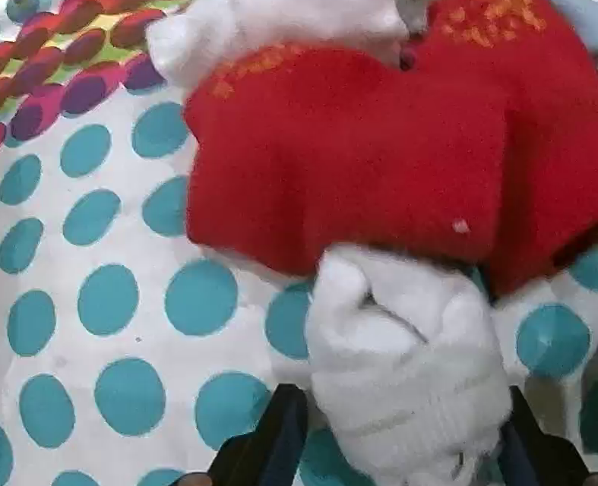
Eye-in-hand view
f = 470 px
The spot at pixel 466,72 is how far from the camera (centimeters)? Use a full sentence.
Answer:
The camera's distance to the spot at pixel 466,72 comes out to 11.5 centimeters.
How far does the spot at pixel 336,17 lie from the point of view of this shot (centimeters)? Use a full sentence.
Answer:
In camera coordinates, the spot at pixel 336,17 has a depth of 12.6 centimeters.
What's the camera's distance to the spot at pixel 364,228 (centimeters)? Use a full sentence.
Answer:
The spot at pixel 364,228 sits 9.3 centimeters from the camera.
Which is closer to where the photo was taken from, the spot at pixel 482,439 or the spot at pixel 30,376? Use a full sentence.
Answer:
Comparing the spot at pixel 482,439 with the spot at pixel 30,376, the nearer to the camera is the spot at pixel 482,439.
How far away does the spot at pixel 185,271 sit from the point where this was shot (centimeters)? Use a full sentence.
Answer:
The spot at pixel 185,271 sits 14.7 centimeters from the camera.
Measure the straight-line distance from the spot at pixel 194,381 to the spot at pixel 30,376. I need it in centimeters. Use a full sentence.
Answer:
The direct distance between the spot at pixel 194,381 and the spot at pixel 30,376 works out to 6.5 centimeters.
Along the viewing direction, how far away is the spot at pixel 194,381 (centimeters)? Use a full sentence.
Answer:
The camera's distance to the spot at pixel 194,381 comes out to 13.3 centimeters.
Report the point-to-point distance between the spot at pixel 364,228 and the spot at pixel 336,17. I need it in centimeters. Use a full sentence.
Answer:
The vector from the spot at pixel 364,228 to the spot at pixel 336,17 has a length of 7.2 centimeters.
